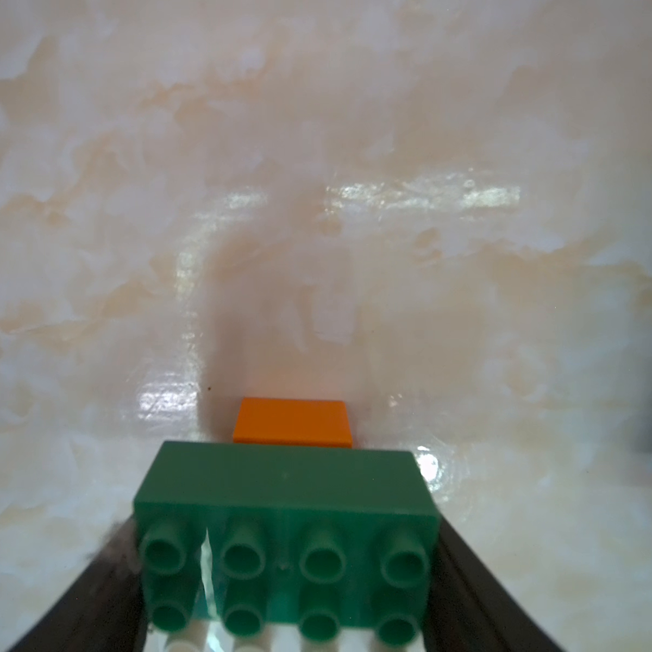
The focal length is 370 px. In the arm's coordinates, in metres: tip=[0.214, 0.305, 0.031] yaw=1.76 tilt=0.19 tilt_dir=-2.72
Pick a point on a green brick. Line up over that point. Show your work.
Green brick: at (286, 508)
Going straight down, the gripper lands at: (279, 526)
Offset right in the image ≈ 0.003 m
Offset up in the image ≈ 0.025 m
Image right, in the arm's axes = (cos(yaw), sin(yaw)) = (cos(1.76), sin(1.76)) = (-0.188, 0.982)
Image up, in the arm's axes = (-sin(yaw), cos(yaw)) = (-0.982, -0.188)
Move = offset right × image right + offset up × image up = 0.003 × (-0.188, 0.982) + 0.025 × (-0.982, -0.188) = (-0.025, -0.002) m
Target = tip + move = (0.214, 0.305) + (-0.025, -0.002) = (0.189, 0.303) m
Distance to move = √((-0.025)² + (-0.002)²) = 0.025 m
Lined up already (within 0.02 m)? 0.025 ≥ 0.02, so no
